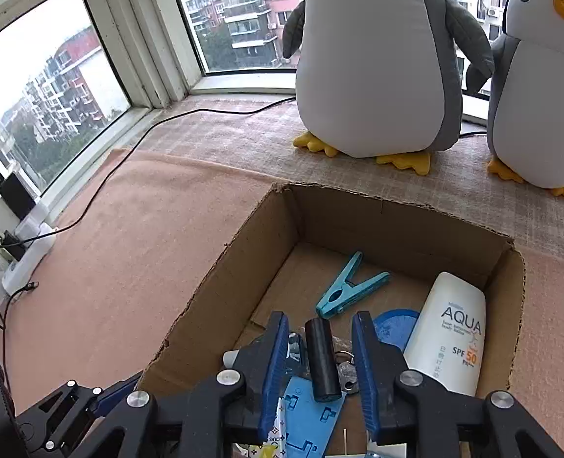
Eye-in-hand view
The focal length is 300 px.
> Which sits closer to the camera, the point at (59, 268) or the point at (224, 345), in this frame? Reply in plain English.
The point at (224, 345) sits closer.
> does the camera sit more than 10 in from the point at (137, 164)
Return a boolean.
true
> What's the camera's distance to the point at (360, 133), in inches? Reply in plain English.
10.8 in, roughly.
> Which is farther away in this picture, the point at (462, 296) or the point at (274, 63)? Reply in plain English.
That's the point at (274, 63).
